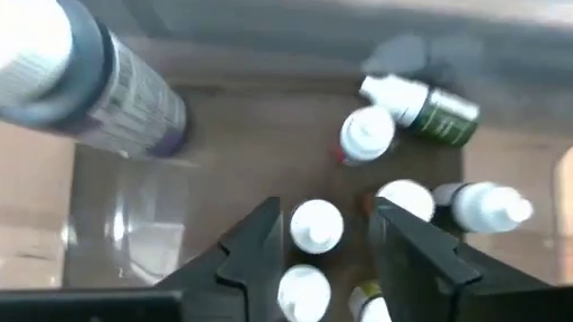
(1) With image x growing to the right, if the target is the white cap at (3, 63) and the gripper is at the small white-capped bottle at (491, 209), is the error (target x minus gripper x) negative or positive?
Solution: negative
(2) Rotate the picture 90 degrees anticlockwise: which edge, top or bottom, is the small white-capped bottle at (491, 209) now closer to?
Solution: top
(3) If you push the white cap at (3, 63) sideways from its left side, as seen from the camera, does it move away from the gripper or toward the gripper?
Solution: toward the gripper
